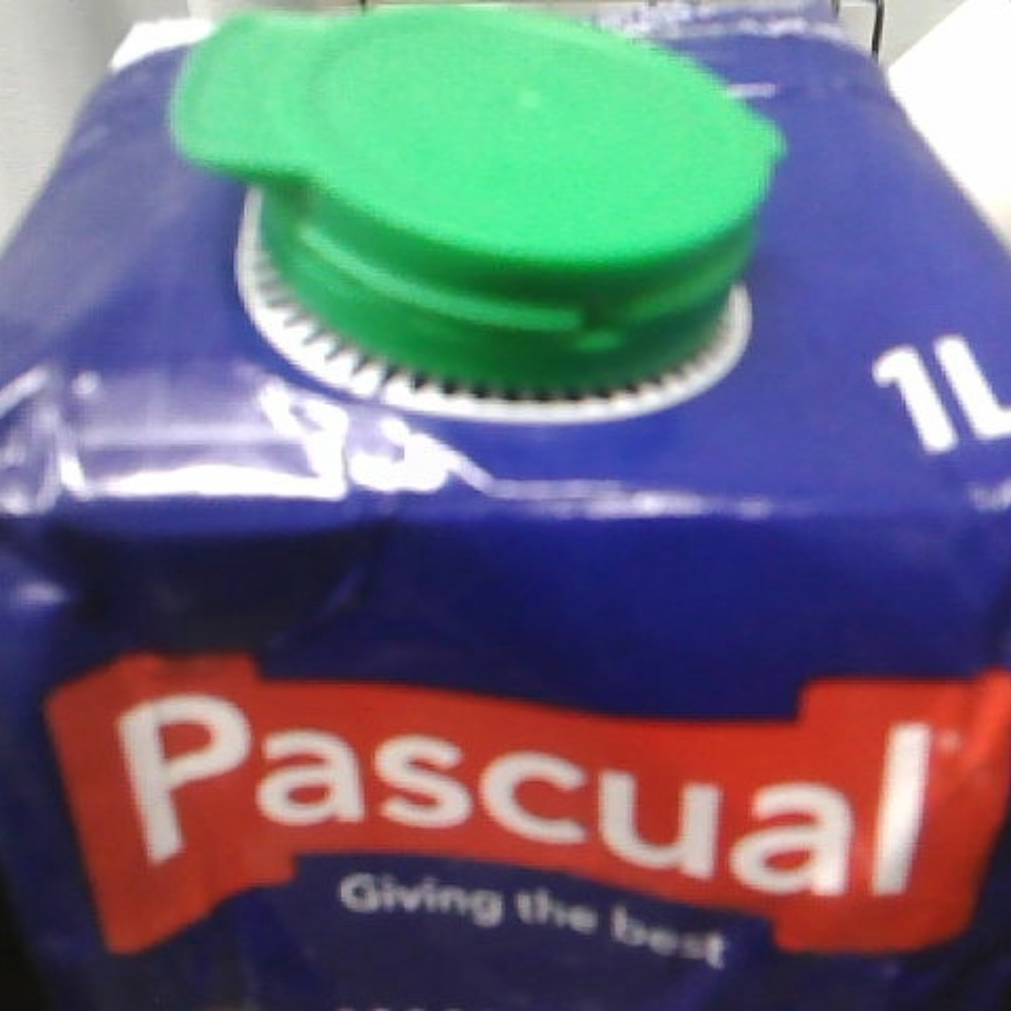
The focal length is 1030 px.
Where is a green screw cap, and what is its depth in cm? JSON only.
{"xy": [514, 199], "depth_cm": 5.2}
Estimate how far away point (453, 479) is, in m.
0.050
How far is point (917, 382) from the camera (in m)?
0.055
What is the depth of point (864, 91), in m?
0.076
